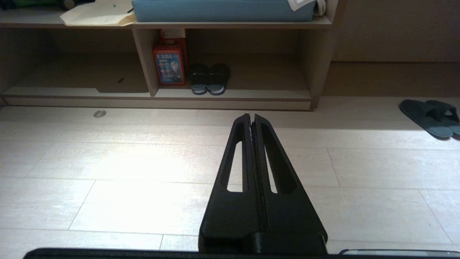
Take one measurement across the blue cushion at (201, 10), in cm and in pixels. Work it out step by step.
True size: about 69.0 cm
Edge pixels: (134, 10), (313, 10)
Apparent size = 313 - 134 = 179 px
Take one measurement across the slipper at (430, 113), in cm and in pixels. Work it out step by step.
True size: about 11.3 cm
Edge pixels: (421, 126), (436, 106)
Apparent size = sqrt((436 - 421)^2 + (126 - 106)^2) = 25 px
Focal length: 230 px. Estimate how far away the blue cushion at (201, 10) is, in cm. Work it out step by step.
Depth = focal length * true size / apparent size = 230 * 69.0 / 179 = 88.7 cm
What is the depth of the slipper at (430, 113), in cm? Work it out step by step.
Depth = focal length * true size / apparent size = 230 * 11.3 / 25 = 104.0 cm
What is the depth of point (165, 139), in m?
1.047
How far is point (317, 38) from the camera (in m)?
1.050
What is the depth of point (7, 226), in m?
0.757
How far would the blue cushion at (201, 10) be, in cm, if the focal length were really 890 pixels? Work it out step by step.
Depth = focal length * true size / apparent size = 890 * 69.0 / 179 = 343.1 cm
